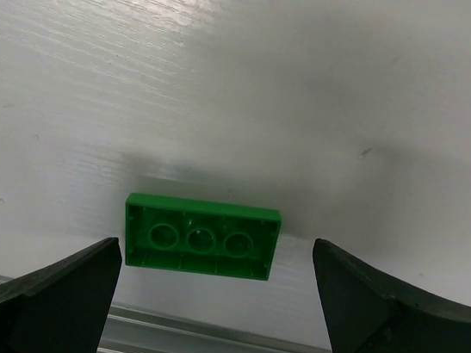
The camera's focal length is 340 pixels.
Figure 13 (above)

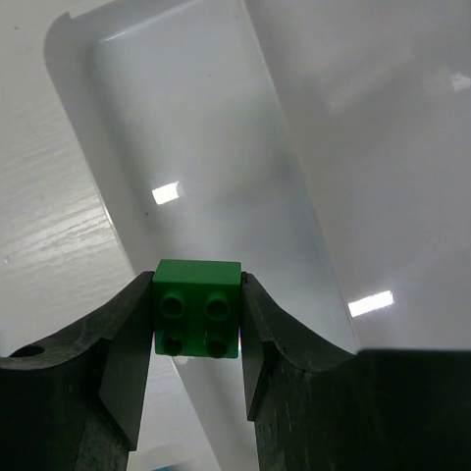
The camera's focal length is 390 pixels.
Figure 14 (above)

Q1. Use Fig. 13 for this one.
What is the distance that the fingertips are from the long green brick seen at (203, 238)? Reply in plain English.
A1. Distance from the fingertips to the long green brick seen at (203, 238): 7 millimeters.

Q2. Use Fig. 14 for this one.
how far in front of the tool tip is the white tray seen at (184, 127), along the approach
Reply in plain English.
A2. The white tray seen at (184, 127) lies ahead of the gripper tips, along the gripper axis, by 88 millimeters.

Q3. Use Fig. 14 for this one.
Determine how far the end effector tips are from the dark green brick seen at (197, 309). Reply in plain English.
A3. Distance from the fingertips to the dark green brick seen at (197, 309): 17 millimeters.

